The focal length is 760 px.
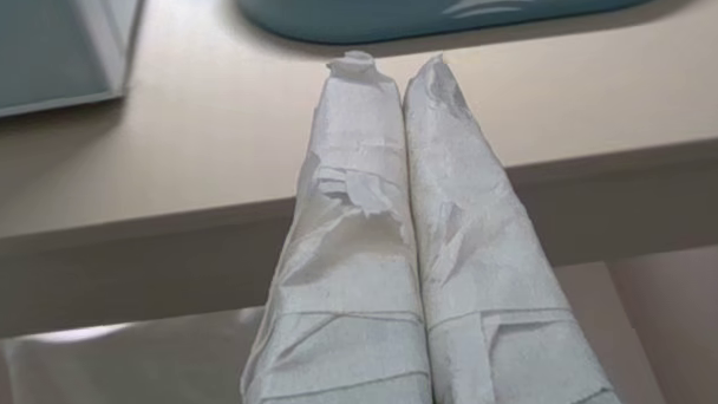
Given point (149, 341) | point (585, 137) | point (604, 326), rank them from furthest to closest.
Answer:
point (604, 326)
point (149, 341)
point (585, 137)

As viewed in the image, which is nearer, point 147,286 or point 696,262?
point 147,286

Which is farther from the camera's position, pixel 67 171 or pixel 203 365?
pixel 203 365

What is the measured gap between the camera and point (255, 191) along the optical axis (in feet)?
1.35

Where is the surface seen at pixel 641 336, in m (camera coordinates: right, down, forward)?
(0.314, 0.148, 0.876)

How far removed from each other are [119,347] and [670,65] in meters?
0.51

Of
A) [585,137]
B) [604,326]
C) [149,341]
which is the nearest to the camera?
[585,137]

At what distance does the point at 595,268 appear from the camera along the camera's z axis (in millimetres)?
964

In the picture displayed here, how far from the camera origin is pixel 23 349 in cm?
67.4

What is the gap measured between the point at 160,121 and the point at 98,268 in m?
0.10

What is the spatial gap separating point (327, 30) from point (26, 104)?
0.636 ft

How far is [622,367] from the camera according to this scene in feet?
2.84

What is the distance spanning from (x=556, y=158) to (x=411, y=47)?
0.424 feet

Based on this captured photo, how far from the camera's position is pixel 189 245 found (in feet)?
1.40

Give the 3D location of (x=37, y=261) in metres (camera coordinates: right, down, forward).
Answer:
(-0.181, 0.033, 0.426)

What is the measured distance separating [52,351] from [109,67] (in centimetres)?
33.5

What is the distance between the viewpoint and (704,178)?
43.3 cm

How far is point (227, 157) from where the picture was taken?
1.428 feet

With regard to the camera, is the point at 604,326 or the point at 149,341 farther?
the point at 604,326

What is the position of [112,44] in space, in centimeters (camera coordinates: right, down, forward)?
(-15.3, -9.8, 46.4)

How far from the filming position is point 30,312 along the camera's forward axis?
0.46 m

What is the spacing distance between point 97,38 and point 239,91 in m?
0.09

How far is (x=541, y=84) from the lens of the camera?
17.78 inches
